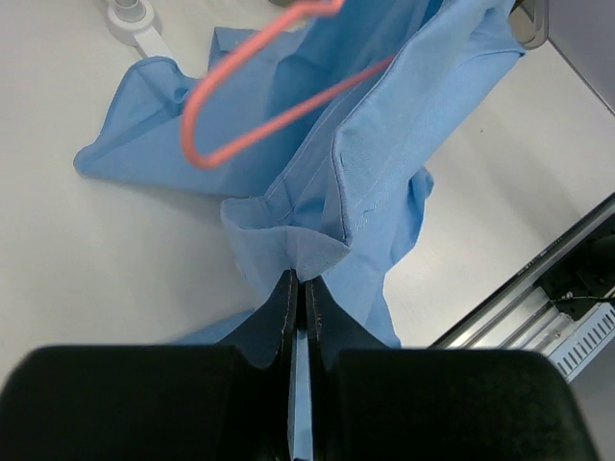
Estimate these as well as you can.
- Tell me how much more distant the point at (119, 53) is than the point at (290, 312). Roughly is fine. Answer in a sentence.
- Relative to the camera, the point at (119, 53) is deeper than the point at (290, 312) by 0.37 meters.
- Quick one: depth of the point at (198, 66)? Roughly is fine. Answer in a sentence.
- From the lens, the point at (198, 66) is about 0.49 meters away.
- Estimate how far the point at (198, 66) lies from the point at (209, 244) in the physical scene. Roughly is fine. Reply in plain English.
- Straight-line distance, the point at (209, 244) to the point at (198, 66): 0.24 meters.
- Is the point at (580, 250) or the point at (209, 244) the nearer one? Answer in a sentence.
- When the point at (580, 250) and the point at (209, 244) are compared by distance to the camera, the closer is the point at (209, 244).
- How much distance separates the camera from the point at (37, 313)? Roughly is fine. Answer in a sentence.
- The point at (37, 313) has a depth from the camera of 0.37 meters.
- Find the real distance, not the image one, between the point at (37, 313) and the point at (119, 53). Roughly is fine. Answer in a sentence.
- The vector from the point at (37, 313) to the point at (119, 53) has a length of 0.33 meters.
